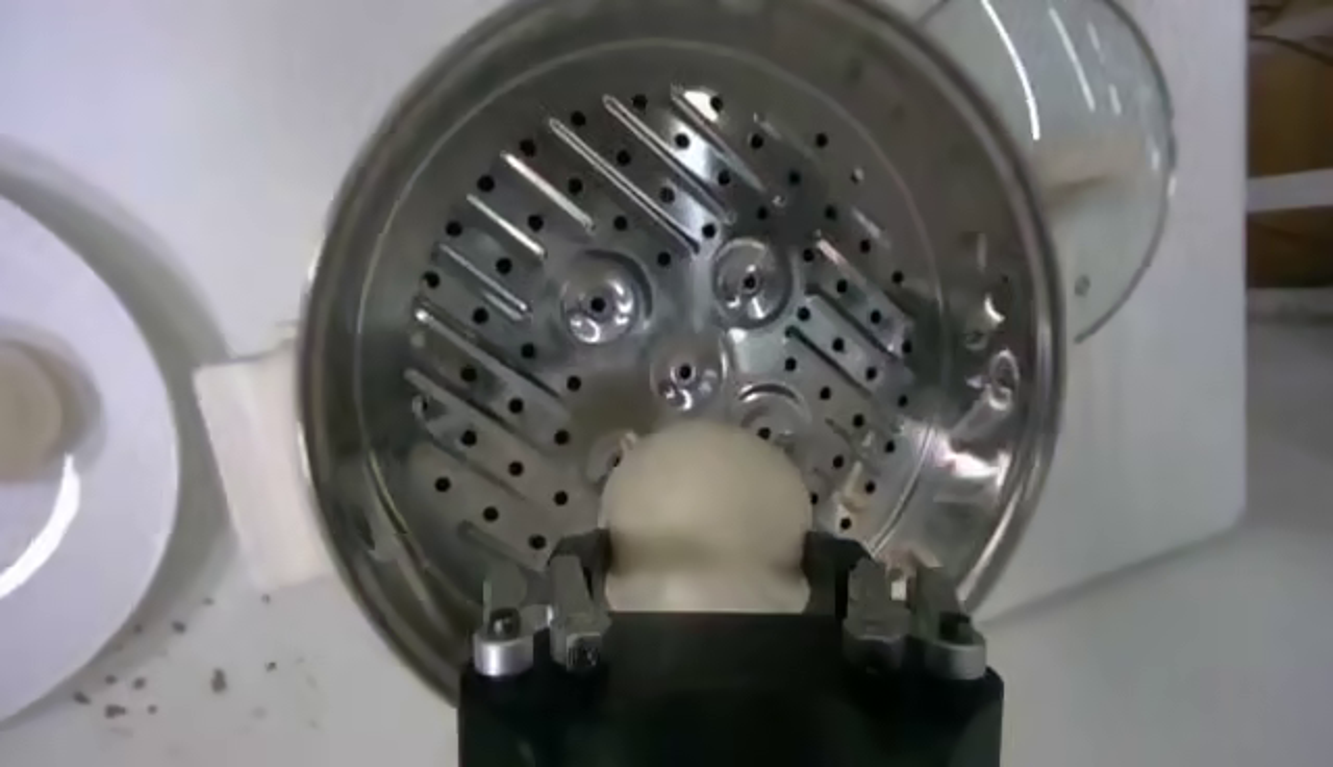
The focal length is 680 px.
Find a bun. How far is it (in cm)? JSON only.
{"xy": [702, 517], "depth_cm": 22.5}
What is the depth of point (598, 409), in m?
0.308
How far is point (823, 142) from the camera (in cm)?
32.4
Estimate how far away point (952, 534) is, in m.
0.310
